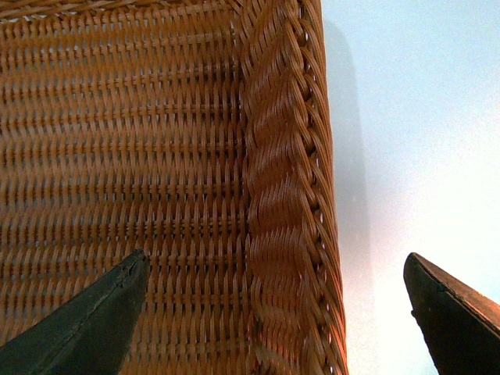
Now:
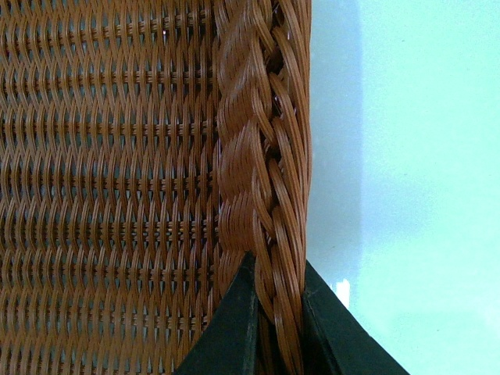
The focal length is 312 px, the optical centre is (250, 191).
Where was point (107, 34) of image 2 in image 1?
out of view
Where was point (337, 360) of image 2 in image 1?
on the gripper
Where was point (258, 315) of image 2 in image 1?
on the gripper
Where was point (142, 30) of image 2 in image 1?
out of view
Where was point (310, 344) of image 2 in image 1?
on the gripper
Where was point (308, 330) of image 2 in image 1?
on the gripper
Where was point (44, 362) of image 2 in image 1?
out of view
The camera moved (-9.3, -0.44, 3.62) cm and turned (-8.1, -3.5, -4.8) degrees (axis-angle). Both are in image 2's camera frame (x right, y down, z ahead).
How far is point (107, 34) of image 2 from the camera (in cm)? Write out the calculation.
In image 1: out of view, so can't triangulate
Depth by eye ≈ 15.1 cm
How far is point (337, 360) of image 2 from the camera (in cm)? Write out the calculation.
In image 1: it moves with the camera, so can't triangulate
Depth by eye ≈ 5.9 cm
